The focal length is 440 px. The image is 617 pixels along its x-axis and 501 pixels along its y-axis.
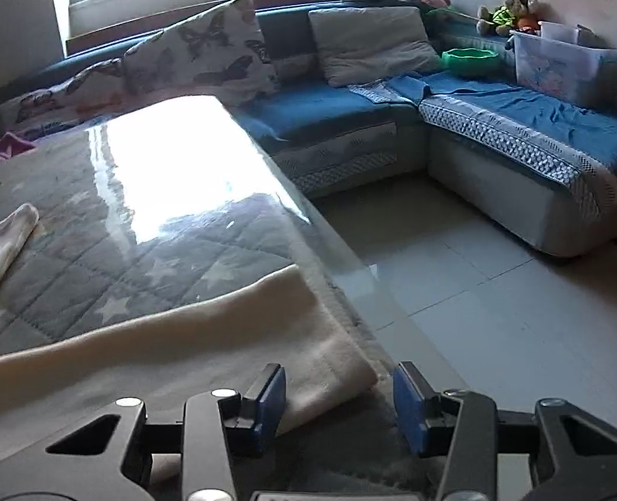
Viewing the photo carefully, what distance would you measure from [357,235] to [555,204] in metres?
0.662

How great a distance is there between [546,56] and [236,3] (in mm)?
1320

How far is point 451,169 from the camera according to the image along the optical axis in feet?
4.993

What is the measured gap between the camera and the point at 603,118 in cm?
124.1

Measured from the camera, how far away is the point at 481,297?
116.3 centimetres

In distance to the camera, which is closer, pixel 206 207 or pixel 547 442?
pixel 547 442

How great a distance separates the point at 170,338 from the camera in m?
0.195

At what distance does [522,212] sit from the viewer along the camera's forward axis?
1240 mm

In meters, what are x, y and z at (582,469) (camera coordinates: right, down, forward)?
(0.044, 0.035, 0.053)

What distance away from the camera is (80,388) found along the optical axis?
17.7cm

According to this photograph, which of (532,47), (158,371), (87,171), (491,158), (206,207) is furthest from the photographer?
(532,47)

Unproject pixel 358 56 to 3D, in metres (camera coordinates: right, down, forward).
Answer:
(0.223, -0.920, 1.900)

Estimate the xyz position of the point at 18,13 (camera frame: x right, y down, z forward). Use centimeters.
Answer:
(-133.2, -107.7, 141.8)

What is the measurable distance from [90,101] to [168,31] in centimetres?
43.8

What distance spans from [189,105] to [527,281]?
1.075 m

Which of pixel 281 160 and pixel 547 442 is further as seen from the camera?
pixel 281 160

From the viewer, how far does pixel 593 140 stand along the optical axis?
43.43 inches

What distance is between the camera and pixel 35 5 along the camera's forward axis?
144.0 centimetres

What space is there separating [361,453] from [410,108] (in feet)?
5.110

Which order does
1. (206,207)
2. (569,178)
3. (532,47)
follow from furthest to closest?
(532,47) → (569,178) → (206,207)

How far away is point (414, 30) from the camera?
6.344ft

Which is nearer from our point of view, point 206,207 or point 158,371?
point 158,371

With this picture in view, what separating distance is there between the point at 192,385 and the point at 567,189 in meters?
1.157
